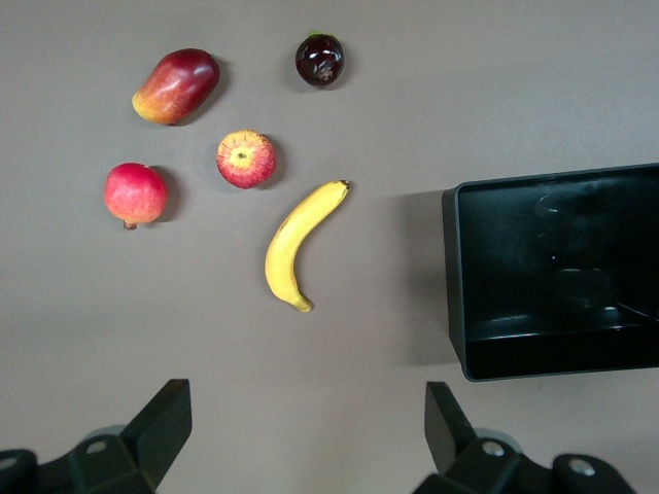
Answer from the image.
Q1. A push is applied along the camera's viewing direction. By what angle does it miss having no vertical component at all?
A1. approx. 81°

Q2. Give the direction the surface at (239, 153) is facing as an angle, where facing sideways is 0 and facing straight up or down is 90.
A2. approx. 84°

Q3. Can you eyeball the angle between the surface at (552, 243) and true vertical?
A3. approx. 90°

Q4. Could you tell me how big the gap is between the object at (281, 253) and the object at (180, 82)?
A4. approx. 17.9 centimetres

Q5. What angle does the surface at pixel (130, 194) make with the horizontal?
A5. approx. 13°

